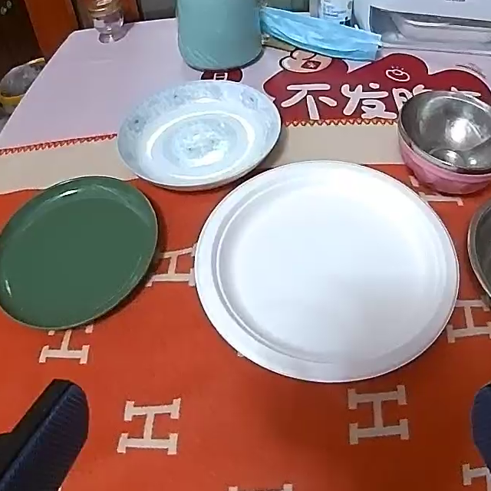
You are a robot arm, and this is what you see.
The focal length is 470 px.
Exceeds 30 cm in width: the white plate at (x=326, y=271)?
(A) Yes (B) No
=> B
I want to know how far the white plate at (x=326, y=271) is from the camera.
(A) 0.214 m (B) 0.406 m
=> B
